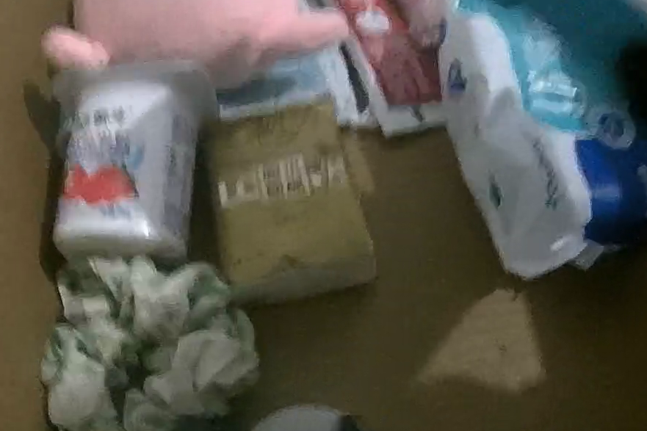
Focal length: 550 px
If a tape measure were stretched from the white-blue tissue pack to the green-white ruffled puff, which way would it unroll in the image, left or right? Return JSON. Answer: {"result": "left"}
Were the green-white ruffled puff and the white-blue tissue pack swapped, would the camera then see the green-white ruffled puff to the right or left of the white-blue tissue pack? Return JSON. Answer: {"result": "right"}
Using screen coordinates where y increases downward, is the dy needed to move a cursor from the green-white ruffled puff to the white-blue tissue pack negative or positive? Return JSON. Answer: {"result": "negative"}
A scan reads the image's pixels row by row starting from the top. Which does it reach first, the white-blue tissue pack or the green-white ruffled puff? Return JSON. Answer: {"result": "the white-blue tissue pack"}
